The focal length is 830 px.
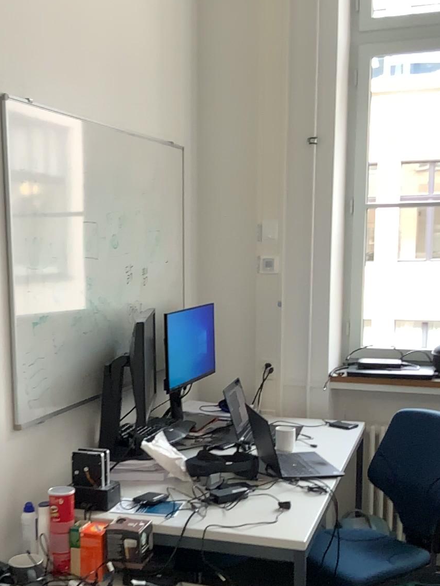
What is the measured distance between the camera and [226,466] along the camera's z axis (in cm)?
298

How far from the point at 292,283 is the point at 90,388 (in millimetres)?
1356

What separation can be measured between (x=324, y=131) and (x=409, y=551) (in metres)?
1.96

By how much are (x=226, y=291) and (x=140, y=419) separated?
105cm

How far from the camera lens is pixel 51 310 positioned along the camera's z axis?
108 inches

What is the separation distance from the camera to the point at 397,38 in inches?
162

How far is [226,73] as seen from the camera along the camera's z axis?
13.2 ft

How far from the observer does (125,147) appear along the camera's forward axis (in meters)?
3.32

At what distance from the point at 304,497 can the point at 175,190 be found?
172 centimetres

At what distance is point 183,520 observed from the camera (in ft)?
8.03

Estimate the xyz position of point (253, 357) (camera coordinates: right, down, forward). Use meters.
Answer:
(0.17, 0.32, 4.15)

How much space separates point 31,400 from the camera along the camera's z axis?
2631 mm

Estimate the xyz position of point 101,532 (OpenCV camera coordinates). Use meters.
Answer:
(-0.35, 0.70, 2.37)

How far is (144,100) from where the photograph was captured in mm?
3517

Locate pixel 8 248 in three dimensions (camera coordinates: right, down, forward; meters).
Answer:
(-0.63, -0.13, 2.46)

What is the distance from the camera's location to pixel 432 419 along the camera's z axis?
335 centimetres

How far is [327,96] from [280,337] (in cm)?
115
